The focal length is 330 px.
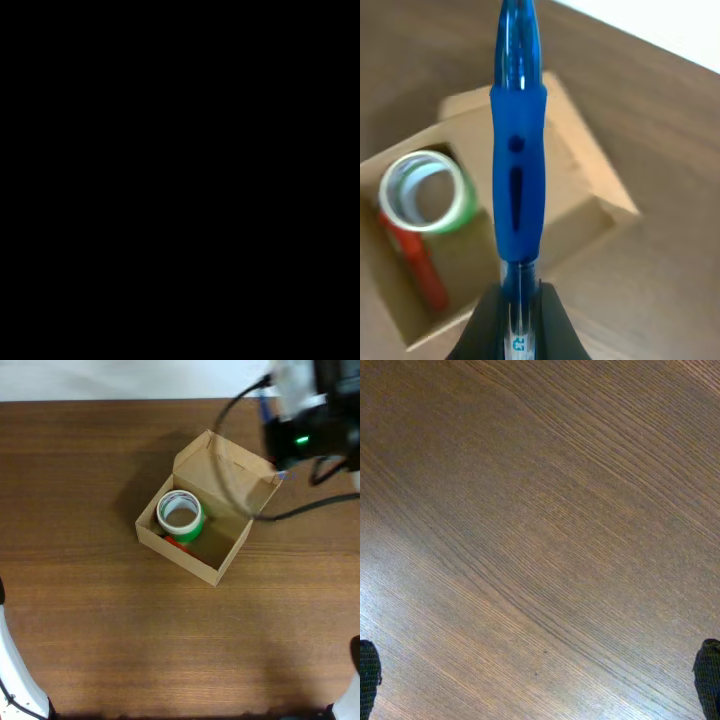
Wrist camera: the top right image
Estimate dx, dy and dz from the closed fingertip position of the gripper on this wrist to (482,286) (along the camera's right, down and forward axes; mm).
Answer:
(-68, 100, 313)

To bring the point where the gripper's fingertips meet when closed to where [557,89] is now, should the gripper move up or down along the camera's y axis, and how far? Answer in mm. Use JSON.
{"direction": "up", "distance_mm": 139}

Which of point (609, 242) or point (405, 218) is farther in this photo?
point (609, 242)

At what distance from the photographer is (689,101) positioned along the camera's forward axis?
47.3cm

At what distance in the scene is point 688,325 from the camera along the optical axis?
16.49 inches

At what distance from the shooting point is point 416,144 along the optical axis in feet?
1.126

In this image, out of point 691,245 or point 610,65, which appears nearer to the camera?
point 691,245

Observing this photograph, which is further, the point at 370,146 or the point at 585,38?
the point at 585,38

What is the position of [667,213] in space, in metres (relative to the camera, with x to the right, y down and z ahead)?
(0.169, 0.045, 0.443)

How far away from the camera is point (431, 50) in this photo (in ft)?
1.514

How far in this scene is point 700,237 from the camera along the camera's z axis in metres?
0.440

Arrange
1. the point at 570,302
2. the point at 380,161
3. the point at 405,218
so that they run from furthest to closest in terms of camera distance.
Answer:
the point at 570,302 → the point at 405,218 → the point at 380,161

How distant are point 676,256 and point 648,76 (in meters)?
0.254

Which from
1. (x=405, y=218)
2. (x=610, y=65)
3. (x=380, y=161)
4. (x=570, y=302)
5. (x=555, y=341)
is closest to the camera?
(x=555, y=341)

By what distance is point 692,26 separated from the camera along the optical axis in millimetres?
436

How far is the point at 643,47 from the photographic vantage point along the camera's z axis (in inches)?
19.01

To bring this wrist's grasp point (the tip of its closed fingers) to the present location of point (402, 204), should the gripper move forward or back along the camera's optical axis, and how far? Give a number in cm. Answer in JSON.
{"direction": "forward", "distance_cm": 28.3}

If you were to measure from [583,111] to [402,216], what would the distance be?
0.904 feet

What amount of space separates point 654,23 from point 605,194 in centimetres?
25.5

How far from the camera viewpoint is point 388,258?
14.90 inches

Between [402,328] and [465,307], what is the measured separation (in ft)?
0.315

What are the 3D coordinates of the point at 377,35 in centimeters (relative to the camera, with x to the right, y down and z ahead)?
(-23.9, -21.2, 46.0)

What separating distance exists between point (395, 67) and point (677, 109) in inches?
16.03

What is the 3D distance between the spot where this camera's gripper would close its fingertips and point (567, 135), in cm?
31.0

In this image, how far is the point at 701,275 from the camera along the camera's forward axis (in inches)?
16.97

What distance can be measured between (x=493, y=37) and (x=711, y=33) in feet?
0.963

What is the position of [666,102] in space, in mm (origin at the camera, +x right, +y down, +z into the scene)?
(179, -110, 471)
